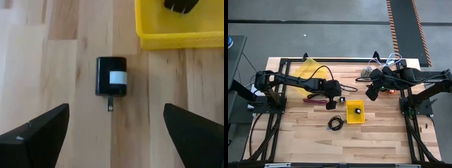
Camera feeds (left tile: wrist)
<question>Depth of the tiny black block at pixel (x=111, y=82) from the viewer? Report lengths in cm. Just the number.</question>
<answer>15.1</answer>
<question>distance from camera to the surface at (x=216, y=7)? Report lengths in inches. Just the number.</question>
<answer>7.7</answer>
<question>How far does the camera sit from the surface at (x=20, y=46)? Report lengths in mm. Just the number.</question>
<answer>192</answer>
